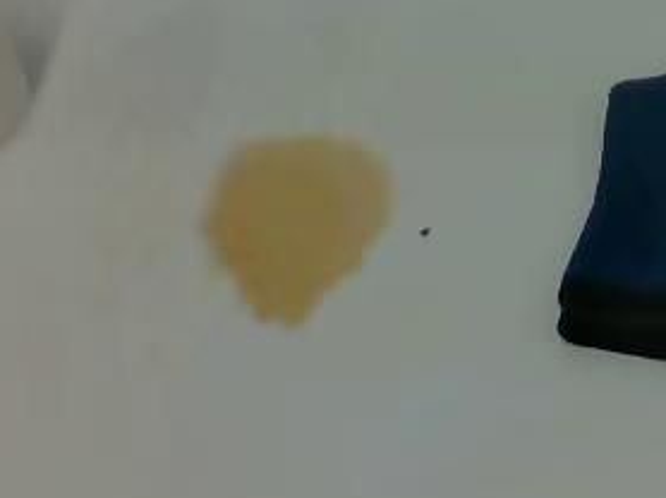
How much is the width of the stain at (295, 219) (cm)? 7.6
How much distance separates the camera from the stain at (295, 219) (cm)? 61.9
